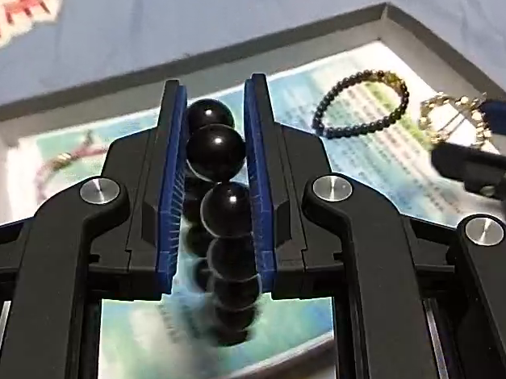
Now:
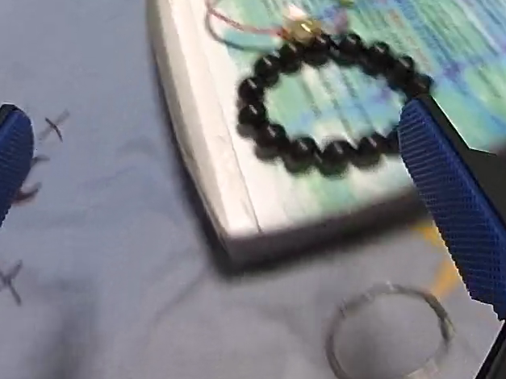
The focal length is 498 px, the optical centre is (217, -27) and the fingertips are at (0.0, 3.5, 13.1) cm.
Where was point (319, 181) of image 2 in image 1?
[134, 365]
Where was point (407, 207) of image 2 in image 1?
out of view
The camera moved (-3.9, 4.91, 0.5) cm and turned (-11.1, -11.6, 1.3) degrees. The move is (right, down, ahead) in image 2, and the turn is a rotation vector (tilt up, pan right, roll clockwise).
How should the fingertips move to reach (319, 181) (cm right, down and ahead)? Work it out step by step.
Same point in image 1: (134, 365)
Lens distortion: too large to triangulate
Depth by eye ≈ 19.6 cm
Right of the camera ≈ 4.4 cm
Down from the camera ≈ 8.9 cm
Offset = (right, down, depth) - fingertips = (4.4, 8.9, 19.6) - (0.0, 3.5, 13.1) = (4.4, 5.4, 6.5) cm
Between the fingers? no
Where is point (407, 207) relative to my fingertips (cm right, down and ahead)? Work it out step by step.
Same point in image 1: out of view, so can't triangulate
Depth by eye ≈ 17.7 cm
Right of the camera ≈ 7.8 cm
Down from the camera ≈ 9.6 cm
Offset = (right, down, depth) - fingertips = (7.8, 9.6, 17.7) - (0.0, 3.5, 13.1) = (7.8, 6.1, 4.6) cm
Between the fingers? no
